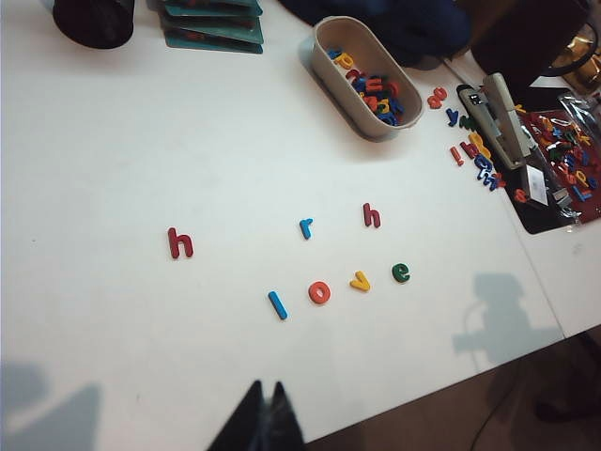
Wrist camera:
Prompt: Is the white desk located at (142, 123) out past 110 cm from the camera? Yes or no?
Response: no

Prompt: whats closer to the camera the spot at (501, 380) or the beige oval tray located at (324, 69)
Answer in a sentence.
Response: In the depth comparison of the spot at (501, 380) and the beige oval tray located at (324, 69), the closer one is the beige oval tray located at (324, 69).

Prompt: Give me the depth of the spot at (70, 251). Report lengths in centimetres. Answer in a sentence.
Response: The distance from the camera to the spot at (70, 251) is 39.3 cm.

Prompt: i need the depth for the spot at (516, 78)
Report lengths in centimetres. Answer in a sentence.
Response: Looking through the camera, the spot at (516, 78) is about 81.4 cm away.

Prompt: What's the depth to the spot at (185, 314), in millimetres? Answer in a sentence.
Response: Measured from the camera, the spot at (185, 314) is 412 mm away.

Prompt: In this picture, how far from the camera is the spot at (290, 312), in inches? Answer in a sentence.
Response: The z-distance from the camera to the spot at (290, 312) is 18.0 in.

